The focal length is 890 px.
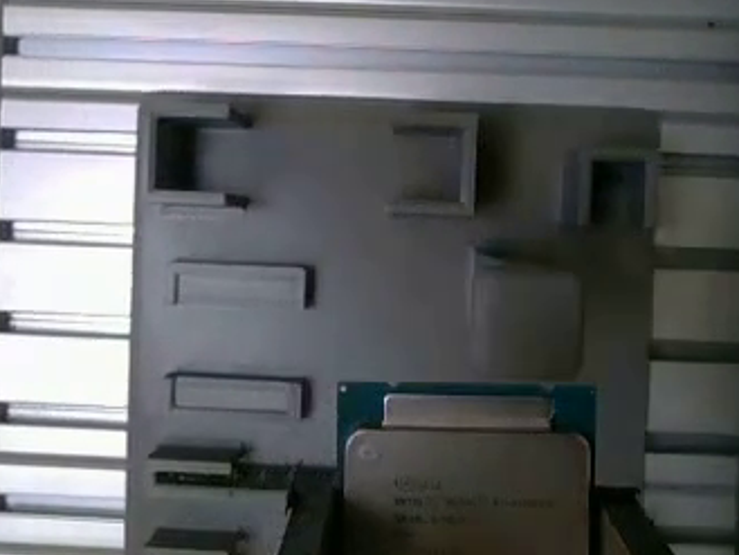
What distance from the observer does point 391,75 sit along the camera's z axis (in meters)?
0.37

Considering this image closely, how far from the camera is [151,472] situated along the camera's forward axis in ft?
1.17

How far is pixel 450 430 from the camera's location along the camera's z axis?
157mm

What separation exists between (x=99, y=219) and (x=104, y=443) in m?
0.10

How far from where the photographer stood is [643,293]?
0.37 metres

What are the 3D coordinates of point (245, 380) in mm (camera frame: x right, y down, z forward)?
(-51, 42, 370)

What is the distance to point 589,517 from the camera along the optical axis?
0.510 feet

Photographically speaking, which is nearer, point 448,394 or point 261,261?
point 448,394

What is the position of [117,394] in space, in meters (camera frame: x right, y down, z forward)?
(-0.108, 0.050, 0.387)

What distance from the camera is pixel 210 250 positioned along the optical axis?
0.37 m

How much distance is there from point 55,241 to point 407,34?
0.573 feet

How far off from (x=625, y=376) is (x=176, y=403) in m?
0.19

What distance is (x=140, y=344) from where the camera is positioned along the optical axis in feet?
1.24

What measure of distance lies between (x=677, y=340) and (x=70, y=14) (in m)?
0.29

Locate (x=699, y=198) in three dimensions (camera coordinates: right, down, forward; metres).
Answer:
(0.139, -0.033, 0.369)

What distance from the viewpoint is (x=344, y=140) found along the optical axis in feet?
1.21

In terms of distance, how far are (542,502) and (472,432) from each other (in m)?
0.02

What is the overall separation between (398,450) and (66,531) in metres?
0.29

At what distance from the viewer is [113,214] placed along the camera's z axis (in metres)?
0.38

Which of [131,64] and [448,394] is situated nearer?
[448,394]

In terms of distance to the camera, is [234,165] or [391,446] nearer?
[391,446]
